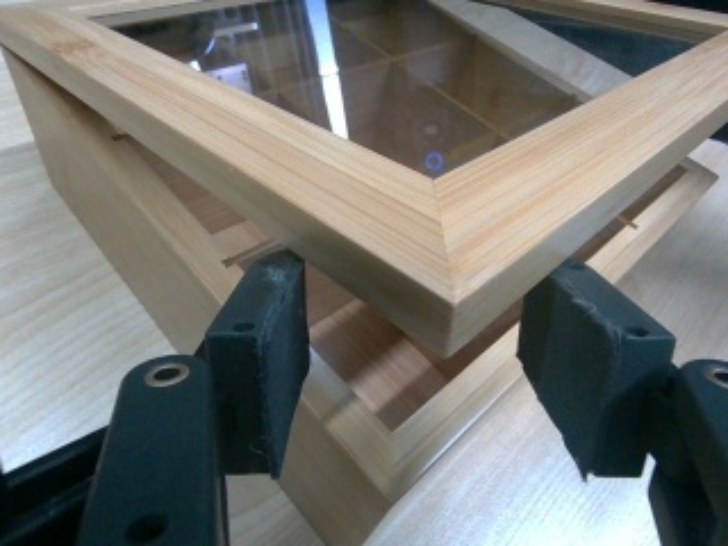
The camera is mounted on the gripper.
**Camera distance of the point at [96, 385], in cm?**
19.0 cm.

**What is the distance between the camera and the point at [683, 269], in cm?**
29.8 cm.

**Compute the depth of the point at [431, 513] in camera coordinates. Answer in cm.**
18.1 cm.

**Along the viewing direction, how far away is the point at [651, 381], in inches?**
2.8 in.

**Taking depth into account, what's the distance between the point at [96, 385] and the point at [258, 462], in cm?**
14.1 cm.

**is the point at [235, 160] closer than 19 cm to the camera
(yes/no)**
Yes.

